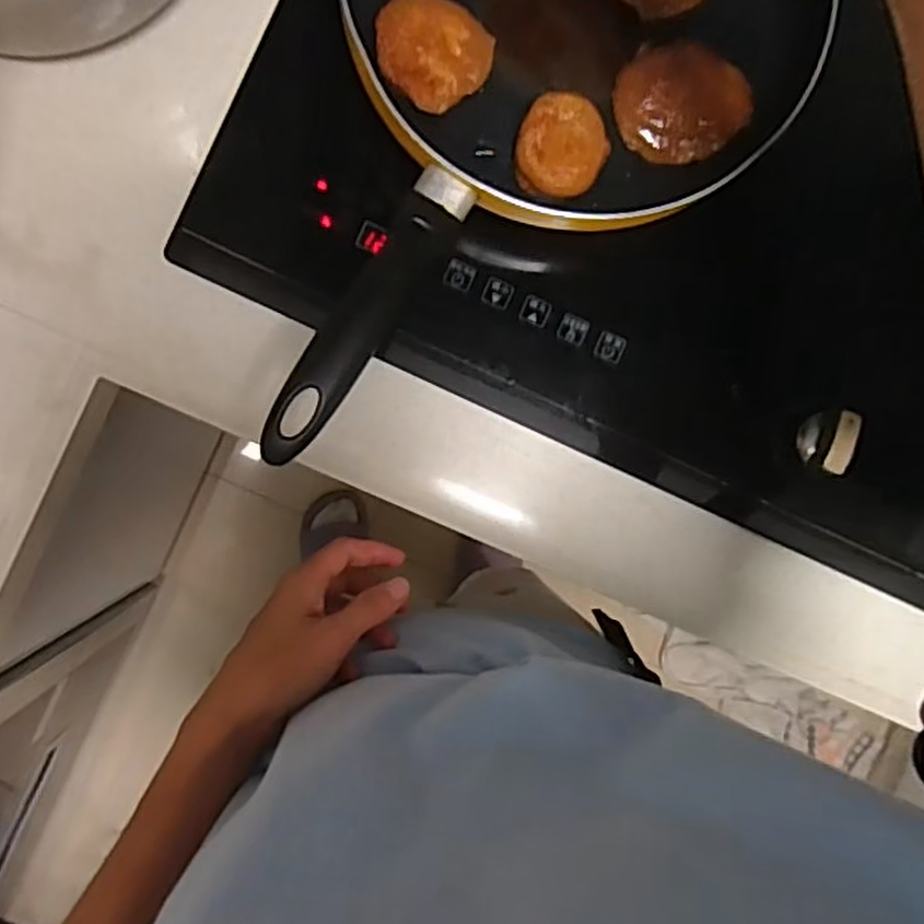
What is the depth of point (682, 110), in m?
0.468
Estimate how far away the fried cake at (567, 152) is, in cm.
47.1
